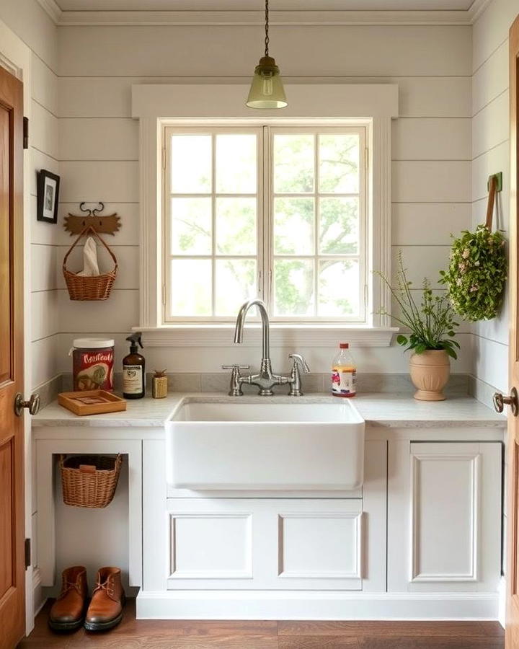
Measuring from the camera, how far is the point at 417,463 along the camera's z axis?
263 cm

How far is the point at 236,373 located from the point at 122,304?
61cm

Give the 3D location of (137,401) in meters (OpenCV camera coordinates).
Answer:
(-0.52, 0.33, 2.99)

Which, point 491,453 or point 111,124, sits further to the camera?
point 111,124

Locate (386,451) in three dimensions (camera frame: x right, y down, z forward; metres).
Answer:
(0.48, 0.47, 2.63)

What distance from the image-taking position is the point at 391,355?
3.17m

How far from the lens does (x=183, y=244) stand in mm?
3227

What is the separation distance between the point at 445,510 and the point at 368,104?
173cm

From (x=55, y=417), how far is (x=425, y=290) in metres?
1.64

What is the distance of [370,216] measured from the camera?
10.3 ft

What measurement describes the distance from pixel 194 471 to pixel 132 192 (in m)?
1.31

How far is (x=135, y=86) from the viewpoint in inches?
120

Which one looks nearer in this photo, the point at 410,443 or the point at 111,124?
the point at 410,443

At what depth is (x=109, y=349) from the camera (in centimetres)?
301

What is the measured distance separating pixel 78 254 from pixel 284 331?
98 centimetres

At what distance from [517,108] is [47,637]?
7.88ft

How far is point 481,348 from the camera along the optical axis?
300 centimetres

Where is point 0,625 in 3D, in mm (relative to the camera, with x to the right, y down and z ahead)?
(-844, 980, 2281)

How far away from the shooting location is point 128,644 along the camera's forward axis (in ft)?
8.10

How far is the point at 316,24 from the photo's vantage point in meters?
3.07
